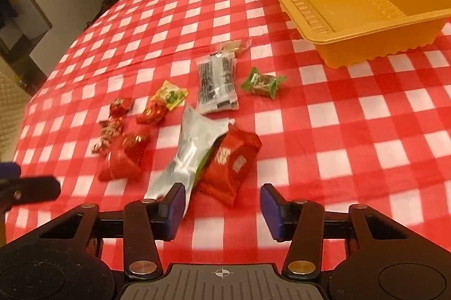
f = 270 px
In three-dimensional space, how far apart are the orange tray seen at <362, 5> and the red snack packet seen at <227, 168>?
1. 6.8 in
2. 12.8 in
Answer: 2.
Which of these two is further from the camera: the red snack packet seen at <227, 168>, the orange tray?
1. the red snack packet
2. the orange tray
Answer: 2.
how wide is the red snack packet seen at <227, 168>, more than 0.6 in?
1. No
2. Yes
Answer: 2.
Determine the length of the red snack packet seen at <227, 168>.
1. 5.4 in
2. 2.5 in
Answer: 2.
